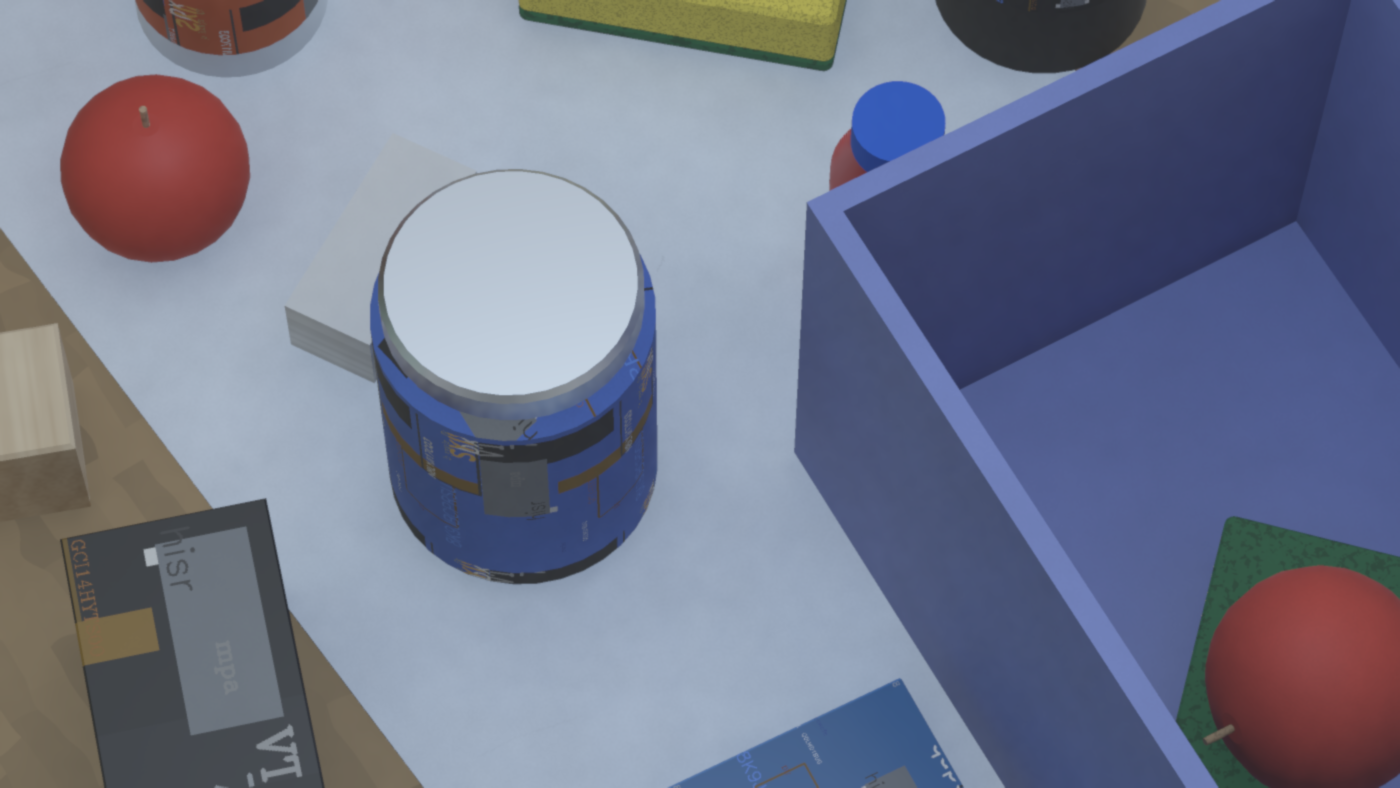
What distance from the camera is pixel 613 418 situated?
1.402 meters

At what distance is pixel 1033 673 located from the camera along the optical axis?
4.476 feet

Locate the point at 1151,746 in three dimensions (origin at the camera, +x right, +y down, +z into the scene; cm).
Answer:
(12.8, 10.0, 128.6)

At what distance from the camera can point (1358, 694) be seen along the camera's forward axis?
4.468 feet

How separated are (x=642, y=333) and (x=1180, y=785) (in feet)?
0.768

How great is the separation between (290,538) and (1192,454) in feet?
0.983

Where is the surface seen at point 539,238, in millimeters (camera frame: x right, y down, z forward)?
(-49, -48, 1395)

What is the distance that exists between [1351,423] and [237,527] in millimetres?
374

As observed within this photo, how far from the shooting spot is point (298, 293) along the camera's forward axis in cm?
150.4

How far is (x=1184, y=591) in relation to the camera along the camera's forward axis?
148.4cm

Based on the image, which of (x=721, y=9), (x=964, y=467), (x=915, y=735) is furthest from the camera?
(x=721, y=9)

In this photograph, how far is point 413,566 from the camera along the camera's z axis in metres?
1.490

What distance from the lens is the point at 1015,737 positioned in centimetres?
141.6

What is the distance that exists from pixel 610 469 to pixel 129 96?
21.5cm

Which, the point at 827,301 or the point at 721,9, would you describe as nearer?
the point at 827,301

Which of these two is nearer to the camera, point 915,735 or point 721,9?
point 915,735

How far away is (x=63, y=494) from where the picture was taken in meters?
1.488

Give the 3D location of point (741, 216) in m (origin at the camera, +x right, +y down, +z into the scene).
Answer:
(0.014, -0.061, 1.550)

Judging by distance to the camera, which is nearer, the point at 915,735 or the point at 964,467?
the point at 964,467

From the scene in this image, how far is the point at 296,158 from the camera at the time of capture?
1560 mm

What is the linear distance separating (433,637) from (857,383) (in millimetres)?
178

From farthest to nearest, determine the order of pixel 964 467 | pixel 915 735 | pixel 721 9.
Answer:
1. pixel 721 9
2. pixel 915 735
3. pixel 964 467

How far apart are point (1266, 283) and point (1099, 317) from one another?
59 millimetres
